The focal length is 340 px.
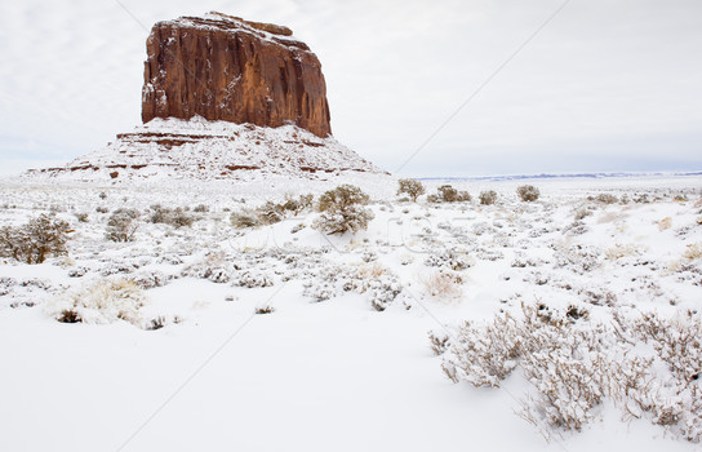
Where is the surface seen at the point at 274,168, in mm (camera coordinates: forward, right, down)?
(59836, -13536, -10049)

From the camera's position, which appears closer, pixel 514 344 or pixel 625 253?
pixel 514 344

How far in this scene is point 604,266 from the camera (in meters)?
6.72

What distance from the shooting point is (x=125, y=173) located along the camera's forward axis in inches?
1965

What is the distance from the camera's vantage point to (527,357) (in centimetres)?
293

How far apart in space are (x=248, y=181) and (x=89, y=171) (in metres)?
24.4

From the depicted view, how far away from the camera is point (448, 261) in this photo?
780 centimetres

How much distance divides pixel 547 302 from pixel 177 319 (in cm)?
551

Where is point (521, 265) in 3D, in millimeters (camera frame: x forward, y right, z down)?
(7448, 3642, 842)

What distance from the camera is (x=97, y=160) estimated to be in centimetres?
5524

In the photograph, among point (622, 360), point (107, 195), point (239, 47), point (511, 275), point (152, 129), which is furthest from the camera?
point (239, 47)

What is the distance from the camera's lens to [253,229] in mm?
13949

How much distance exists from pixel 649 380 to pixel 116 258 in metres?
10.6

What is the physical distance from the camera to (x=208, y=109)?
2876 inches

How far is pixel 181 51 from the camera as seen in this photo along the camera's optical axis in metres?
75.2

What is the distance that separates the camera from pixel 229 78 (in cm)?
7590

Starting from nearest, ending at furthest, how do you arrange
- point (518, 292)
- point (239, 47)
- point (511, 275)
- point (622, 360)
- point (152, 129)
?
1. point (622, 360)
2. point (518, 292)
3. point (511, 275)
4. point (152, 129)
5. point (239, 47)

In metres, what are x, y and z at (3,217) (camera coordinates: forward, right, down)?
(14.68, -15.30, -0.37)

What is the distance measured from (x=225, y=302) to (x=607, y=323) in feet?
19.1

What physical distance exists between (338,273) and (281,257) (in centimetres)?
280

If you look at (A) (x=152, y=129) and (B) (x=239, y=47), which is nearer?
(A) (x=152, y=129)

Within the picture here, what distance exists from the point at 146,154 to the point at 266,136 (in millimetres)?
23829

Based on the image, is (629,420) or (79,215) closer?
(629,420)
